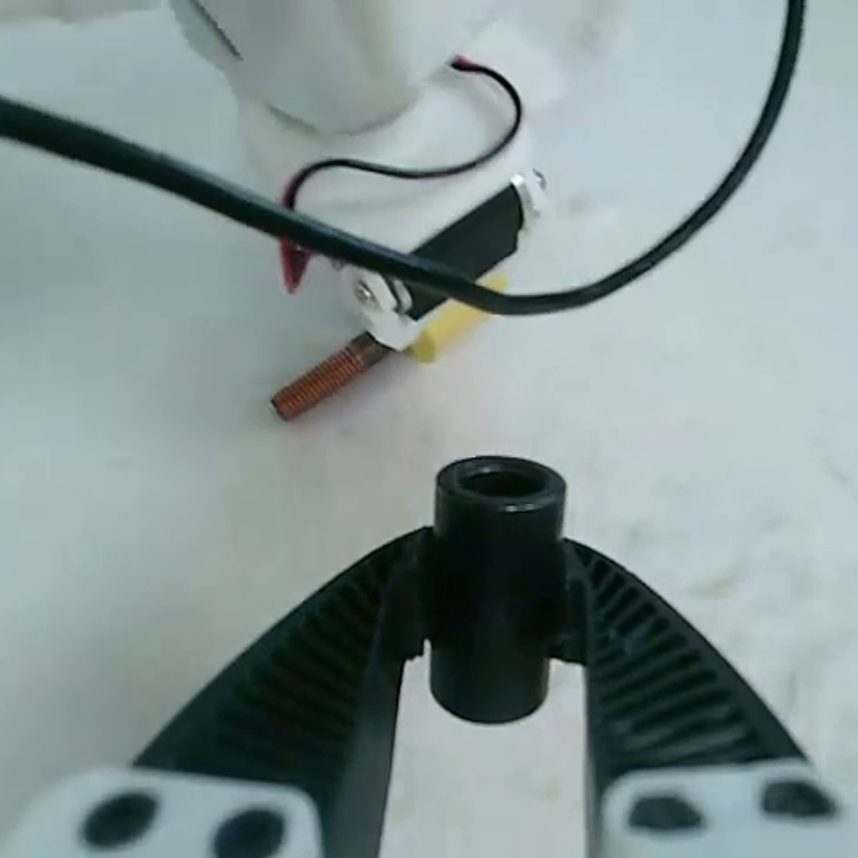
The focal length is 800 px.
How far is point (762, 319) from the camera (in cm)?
26.7
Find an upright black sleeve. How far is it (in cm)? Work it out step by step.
Position in the image: (499, 592)
Endpoints: (426, 589), (565, 589)
Apparent size = 565 - 426 = 139 px
Actual size ~ 2.2 cm
Depth = focal length * actual size / apparent size = 800 * 2.2 / 139 = 12.7 cm
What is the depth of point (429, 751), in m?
0.209
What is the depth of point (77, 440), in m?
0.238
